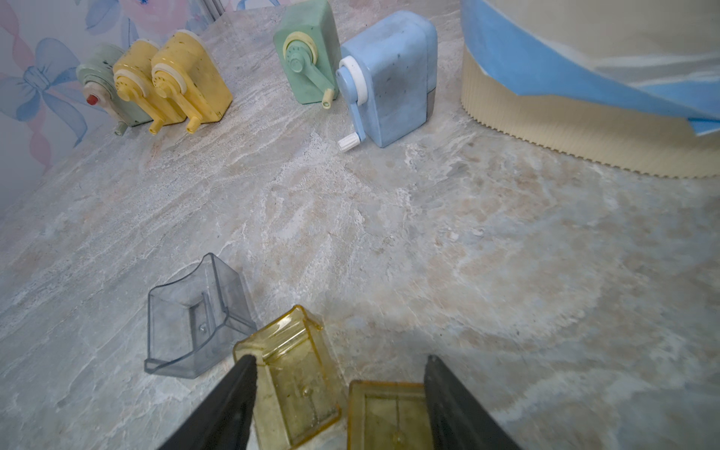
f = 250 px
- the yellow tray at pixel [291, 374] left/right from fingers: left by 1.4 inches
